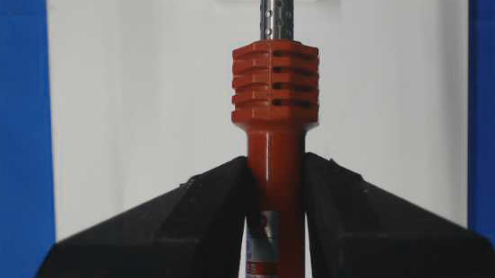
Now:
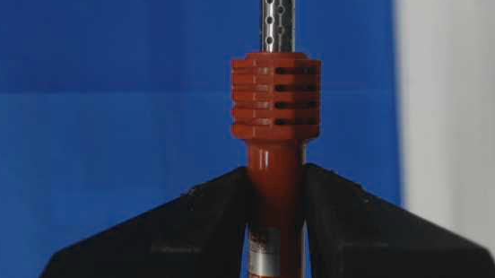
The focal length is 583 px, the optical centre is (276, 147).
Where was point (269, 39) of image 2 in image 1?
moved
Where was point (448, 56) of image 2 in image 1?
[103, 40]
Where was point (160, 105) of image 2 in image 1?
out of view
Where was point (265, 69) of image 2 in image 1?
moved
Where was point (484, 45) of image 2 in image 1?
[139, 30]
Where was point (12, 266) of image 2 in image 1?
out of view
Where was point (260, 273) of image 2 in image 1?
moved
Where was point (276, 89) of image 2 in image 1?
moved
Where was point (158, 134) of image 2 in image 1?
out of view
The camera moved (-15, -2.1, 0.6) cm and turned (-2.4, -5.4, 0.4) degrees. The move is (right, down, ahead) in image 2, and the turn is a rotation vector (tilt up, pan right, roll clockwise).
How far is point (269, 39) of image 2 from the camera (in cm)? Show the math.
In image 1: it moved, so can't triangulate
Depth ≈ 15.6 cm
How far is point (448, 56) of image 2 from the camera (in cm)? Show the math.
In image 1: (103, 40)
Lens distortion: small
With the camera's turn undone = (103, 40) rotated by (2.4, 5.4, -0.4) degrees = (159, 18)
Parallax in x = 159 − 448 = -289 px
Pixels from centre = 159 − 276 = -117 px
Depth = (focal length × move right − pixels from centre × move ahead) / parallax = (583 × (-15) − (-117) × 0.6) / (-289) = (-8745 − (-70.2)) / (-289) = -8674.8 / (-289) = 30.0 cm
